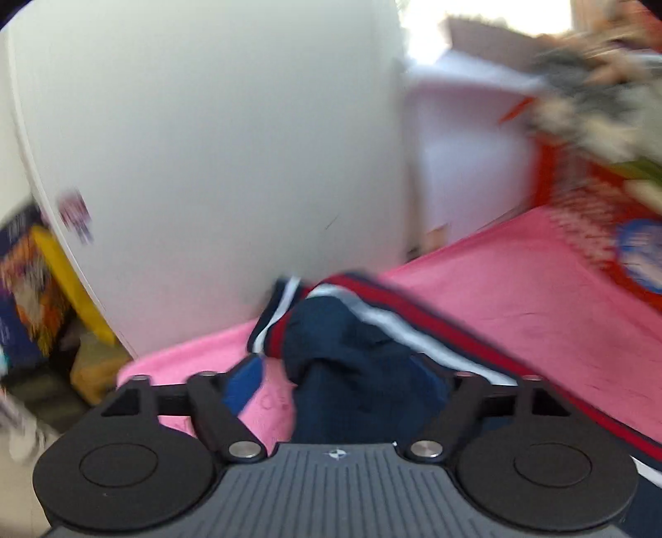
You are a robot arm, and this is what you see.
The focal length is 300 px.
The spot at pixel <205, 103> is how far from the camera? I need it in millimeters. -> About 203 mm.
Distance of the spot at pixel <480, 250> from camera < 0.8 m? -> Yes.
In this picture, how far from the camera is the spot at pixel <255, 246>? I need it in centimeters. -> About 29 cm.
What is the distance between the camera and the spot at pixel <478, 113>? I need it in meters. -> About 0.29 m.
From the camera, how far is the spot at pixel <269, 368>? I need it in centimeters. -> About 28 cm.
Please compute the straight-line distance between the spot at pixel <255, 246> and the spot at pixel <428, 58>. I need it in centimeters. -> About 27 cm.
